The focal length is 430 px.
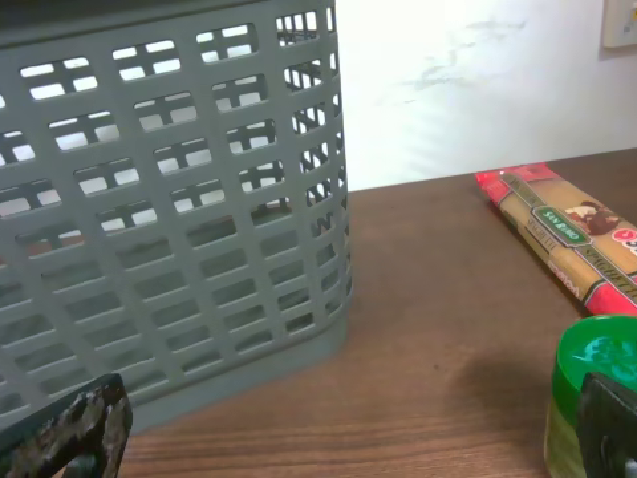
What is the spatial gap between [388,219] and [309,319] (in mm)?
241

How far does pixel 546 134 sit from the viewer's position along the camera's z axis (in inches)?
22.42

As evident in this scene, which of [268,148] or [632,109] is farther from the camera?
[632,109]

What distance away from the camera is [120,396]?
0.088 metres

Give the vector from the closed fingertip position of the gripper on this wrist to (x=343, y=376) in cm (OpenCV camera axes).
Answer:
(1.1, 6.9, 22.8)

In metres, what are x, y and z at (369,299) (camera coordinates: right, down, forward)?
(0.048, 0.056, 0.397)

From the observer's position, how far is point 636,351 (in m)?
0.185

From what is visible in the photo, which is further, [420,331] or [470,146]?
[470,146]

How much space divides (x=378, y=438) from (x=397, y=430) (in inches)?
0.51

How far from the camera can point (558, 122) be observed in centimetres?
56.1

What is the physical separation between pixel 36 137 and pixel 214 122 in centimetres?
7.5

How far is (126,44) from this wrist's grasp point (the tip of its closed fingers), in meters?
0.172

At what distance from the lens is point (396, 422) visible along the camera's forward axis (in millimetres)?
278

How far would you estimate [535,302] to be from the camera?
345 millimetres

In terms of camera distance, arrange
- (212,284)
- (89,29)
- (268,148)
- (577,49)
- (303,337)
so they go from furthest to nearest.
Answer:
(577,49)
(303,337)
(212,284)
(268,148)
(89,29)

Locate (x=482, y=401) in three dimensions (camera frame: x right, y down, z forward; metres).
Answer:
(0.109, 0.108, 0.276)

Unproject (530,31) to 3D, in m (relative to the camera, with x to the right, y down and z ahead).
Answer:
(0.260, -0.256, 0.505)

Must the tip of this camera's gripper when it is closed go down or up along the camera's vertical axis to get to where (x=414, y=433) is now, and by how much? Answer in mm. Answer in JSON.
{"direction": "down", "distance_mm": 89}

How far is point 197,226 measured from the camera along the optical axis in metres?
0.243

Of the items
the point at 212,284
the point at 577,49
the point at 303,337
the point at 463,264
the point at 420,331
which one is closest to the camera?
the point at 212,284

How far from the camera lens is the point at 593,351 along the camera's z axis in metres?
0.191

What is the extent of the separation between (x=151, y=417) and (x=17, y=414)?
0.772 ft

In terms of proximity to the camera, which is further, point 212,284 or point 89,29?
point 212,284

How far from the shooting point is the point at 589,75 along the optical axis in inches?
20.71

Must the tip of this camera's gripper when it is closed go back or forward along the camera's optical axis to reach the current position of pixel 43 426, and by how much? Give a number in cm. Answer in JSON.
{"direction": "back", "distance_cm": 2.4}

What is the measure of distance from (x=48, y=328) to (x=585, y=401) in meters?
0.268

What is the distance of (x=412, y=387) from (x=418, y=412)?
0.86 inches
